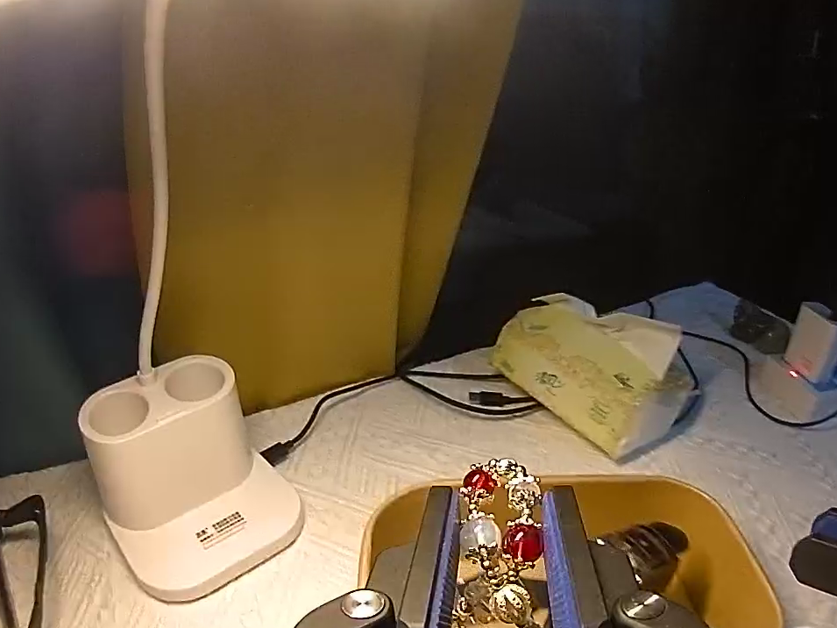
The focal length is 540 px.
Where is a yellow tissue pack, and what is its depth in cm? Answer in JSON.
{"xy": [610, 374], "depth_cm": 33.6}
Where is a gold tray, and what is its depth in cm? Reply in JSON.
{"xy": [722, 583], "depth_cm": 22.2}
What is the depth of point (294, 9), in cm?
20.8
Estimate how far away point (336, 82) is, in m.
0.244
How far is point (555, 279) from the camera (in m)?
0.497
